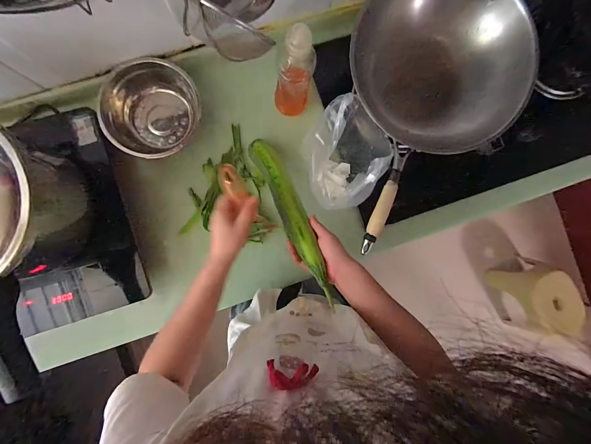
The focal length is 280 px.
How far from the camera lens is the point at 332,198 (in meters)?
0.51

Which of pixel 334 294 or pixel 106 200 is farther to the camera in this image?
pixel 106 200

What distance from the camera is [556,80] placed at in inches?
27.43

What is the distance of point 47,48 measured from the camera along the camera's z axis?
51.8 cm

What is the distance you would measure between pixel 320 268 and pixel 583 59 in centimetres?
77.6

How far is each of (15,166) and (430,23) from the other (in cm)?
67.4

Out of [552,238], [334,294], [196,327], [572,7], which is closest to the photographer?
[196,327]

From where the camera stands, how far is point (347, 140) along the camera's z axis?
2.044 feet

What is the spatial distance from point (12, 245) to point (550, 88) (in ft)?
3.66

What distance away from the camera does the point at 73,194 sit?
0.60 m

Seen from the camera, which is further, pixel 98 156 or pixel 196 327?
pixel 98 156

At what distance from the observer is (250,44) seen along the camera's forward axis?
1.454 ft

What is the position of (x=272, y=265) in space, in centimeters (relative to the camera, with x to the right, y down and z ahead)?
(-8.2, 15.7, 101.8)

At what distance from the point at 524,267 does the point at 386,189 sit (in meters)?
1.55

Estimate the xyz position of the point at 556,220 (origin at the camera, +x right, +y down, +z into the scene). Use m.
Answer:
(1.240, -0.008, 1.354)

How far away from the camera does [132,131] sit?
1.953 feet

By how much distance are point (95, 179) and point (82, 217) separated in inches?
3.74

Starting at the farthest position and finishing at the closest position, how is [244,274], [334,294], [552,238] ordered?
[552,238], [244,274], [334,294]

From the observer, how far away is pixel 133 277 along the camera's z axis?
2.466ft

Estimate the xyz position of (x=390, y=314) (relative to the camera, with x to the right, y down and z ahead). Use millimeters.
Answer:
(150, 146, 452)

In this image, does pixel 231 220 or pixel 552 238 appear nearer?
pixel 231 220

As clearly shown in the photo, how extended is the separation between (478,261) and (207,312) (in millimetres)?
1737

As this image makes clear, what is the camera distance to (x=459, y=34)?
0.51m
